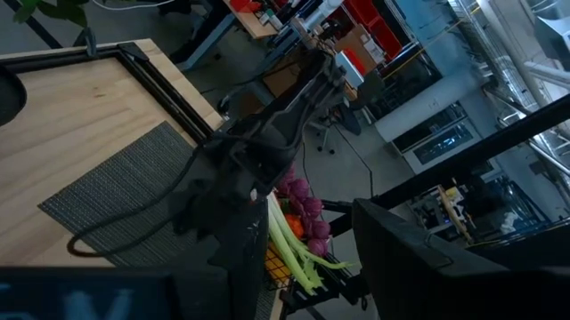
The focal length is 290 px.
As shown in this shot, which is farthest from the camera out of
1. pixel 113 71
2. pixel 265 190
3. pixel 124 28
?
pixel 124 28

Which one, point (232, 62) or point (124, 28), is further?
point (232, 62)

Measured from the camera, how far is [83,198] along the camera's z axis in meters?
0.49

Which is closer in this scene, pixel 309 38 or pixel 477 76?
pixel 309 38

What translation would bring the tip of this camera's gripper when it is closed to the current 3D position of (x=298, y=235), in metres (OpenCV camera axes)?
(0.018, 0.150, 0.562)

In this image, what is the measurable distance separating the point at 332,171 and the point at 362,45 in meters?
1.56

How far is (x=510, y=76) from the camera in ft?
15.05

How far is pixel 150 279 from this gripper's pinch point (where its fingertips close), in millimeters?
80

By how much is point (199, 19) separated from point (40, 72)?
291.2 centimetres

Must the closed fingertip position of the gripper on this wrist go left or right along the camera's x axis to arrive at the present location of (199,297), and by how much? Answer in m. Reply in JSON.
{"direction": "left", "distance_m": 0.023}

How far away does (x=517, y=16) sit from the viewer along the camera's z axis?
3983mm

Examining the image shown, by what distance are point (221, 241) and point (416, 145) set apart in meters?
5.98

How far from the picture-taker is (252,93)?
274.4 cm

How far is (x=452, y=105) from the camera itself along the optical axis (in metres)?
5.13

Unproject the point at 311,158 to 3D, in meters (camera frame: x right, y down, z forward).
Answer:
(0.294, -0.049, 3.487)

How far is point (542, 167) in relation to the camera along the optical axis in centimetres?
475.8

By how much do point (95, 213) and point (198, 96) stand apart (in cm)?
51.9

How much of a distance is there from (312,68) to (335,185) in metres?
3.19

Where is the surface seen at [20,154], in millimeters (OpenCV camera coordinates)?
(-422, -13, 451)

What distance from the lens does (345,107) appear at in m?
3.81

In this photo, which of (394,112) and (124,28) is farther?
(394,112)

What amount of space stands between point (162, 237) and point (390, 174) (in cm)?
506.7

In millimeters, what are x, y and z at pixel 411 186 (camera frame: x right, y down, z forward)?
(315, 59, 724)

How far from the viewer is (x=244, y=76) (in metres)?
3.41

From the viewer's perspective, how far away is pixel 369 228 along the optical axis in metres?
0.09

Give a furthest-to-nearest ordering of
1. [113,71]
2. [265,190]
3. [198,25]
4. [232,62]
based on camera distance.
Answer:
[232,62], [198,25], [113,71], [265,190]

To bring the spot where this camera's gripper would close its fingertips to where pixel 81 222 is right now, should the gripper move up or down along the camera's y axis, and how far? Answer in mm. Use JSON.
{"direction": "down", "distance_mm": 79}
